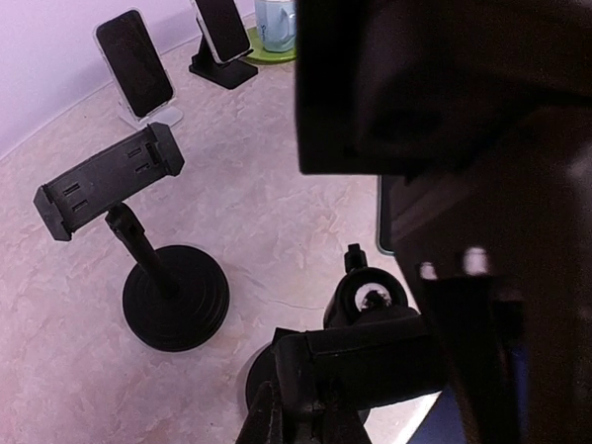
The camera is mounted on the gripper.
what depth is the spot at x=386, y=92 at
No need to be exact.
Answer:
30 millimetres
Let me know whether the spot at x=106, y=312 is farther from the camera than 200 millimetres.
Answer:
Yes
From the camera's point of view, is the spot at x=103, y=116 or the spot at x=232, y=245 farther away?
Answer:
The spot at x=103, y=116
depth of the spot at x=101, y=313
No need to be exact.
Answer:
322 millimetres
